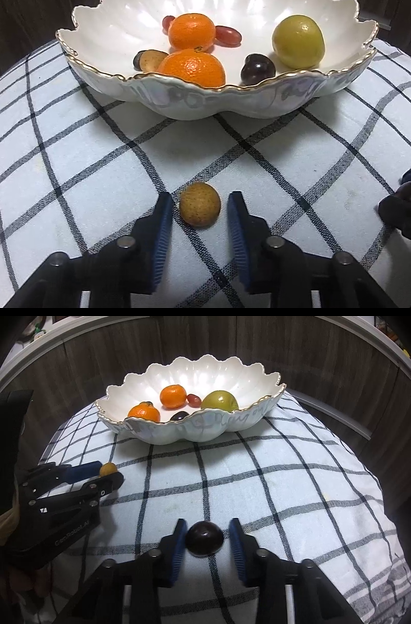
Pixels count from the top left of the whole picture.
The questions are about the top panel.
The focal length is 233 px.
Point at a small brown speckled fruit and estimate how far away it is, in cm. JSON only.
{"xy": [199, 209], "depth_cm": 11.2}
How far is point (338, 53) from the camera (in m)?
0.170
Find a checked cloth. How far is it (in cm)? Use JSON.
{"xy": [51, 162], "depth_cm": 15.2}
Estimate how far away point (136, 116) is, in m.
0.177
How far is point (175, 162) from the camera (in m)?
0.149
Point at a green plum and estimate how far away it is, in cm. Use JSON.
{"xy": [297, 41], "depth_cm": 16.1}
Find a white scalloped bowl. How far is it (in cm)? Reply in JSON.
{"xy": [111, 41], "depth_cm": 21.4}
